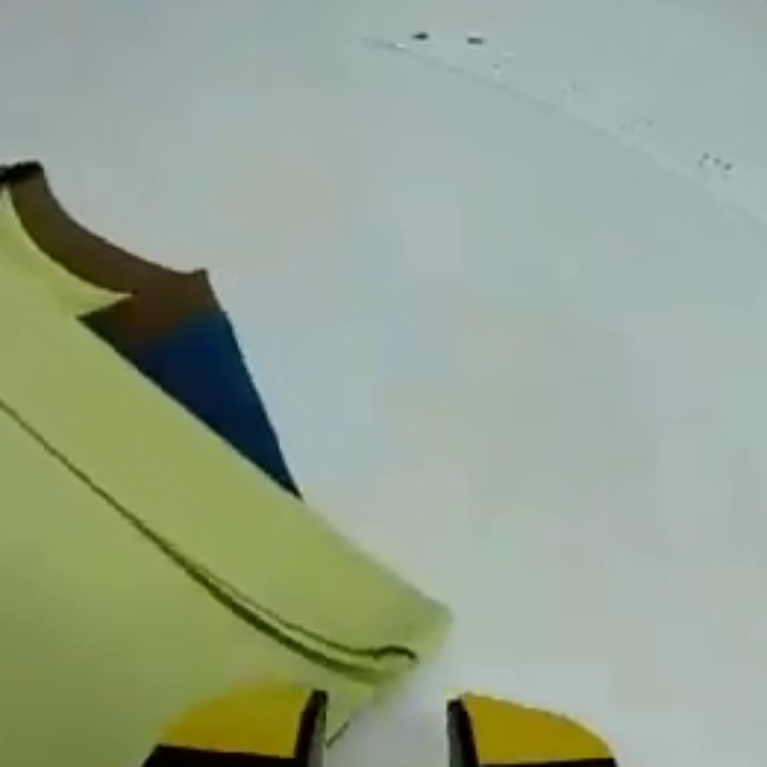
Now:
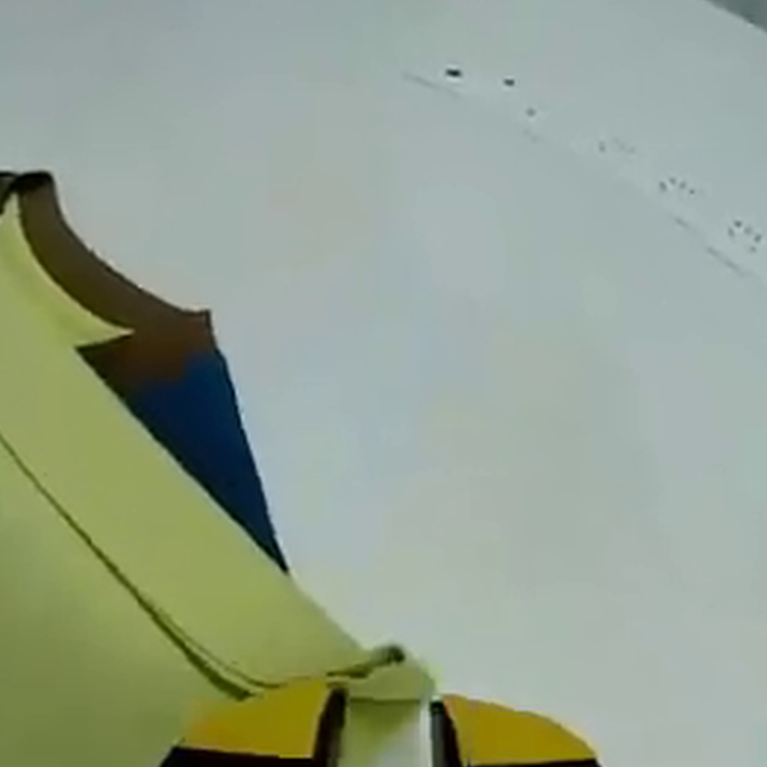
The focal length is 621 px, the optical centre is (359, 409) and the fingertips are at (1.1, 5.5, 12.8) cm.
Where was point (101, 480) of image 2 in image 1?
[112, 435]
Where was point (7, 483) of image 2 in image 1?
[23, 456]
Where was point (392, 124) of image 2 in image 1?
[362, 89]
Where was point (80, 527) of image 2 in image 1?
[101, 487]
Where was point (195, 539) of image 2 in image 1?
[207, 480]
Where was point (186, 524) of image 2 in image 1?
[198, 467]
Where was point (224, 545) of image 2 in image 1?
[236, 483]
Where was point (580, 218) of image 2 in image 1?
[551, 161]
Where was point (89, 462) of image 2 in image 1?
[99, 419]
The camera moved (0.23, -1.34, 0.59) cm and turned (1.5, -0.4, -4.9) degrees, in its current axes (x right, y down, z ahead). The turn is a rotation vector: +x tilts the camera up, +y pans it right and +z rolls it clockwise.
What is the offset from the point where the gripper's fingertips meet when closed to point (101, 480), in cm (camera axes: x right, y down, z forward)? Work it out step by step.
Match in image 1: (112, 435)
Lens distortion: too large to triangulate
Depth ~ 15.9 cm
Right of the camera ~ -7.1 cm
Down from the camera ~ 1.9 cm
Offset = (right, down, depth) - fingertips = (-7.1, 1.9, 15.9) - (1.1, 5.5, 12.8) = (-8.2, -3.6, 3.1) cm
Would closing now pinch that exact spot? no
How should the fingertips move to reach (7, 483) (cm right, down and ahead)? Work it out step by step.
Match in image 1: (23, 456)
Lens distortion: too large to triangulate
Depth ~ 15.9 cm
Right of the camera ~ -10.3 cm
Down from the camera ~ 2.1 cm
Offset = (right, down, depth) - fingertips = (-10.3, 2.1, 15.9) - (1.1, 5.5, 12.8) = (-11.4, -3.4, 3.1) cm
Would closing now pinch that exact spot? no
